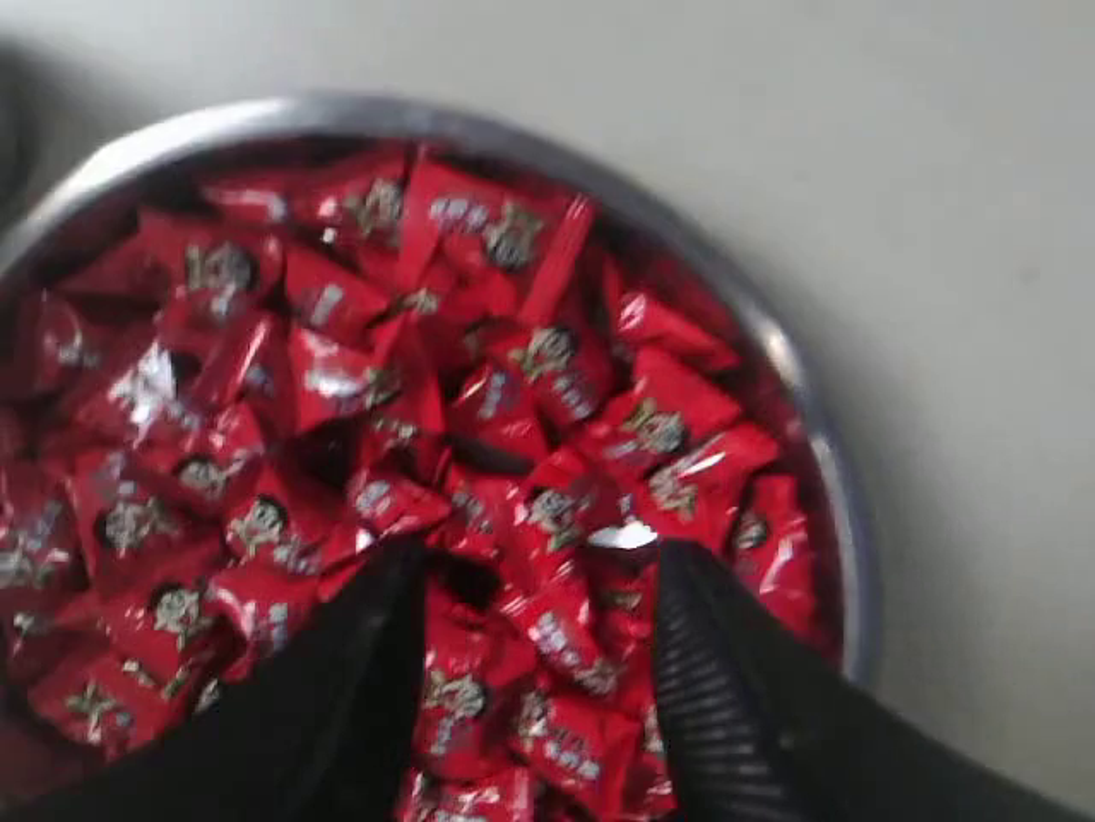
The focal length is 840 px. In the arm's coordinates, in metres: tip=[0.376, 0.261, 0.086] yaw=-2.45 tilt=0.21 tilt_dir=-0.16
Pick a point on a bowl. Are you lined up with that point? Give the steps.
Bowl: pixel (146, 163)
Where the gripper would land: (587, 431)
Gap right in the picture ≈ -0.098 m
Gap up in the picture ≈ 0.062 m
Picture right, in the arm's axes = (cos(yaw), sin(yaw)) = (cos(-2.45), sin(-2.45)) = (-0.770, -0.638)
Picture up, in the arm's axes = (-sin(yaw), cos(yaw)) = (0.638, -0.770)
Move = gap right · picture right + gap up · picture up = -0.098 · (-0.770, -0.638) + 0.062 · (0.638, -0.770) = (0.115, 0.015) m
Goal = tip + move = (0.376, 0.261) + (0.115, 0.015) = (0.491, 0.276) m
Length of the move = √(0.115² + 0.015²) = 0.116 m
Lined up (within 0.02 m)? 0.116 ≥ 0.02, so no
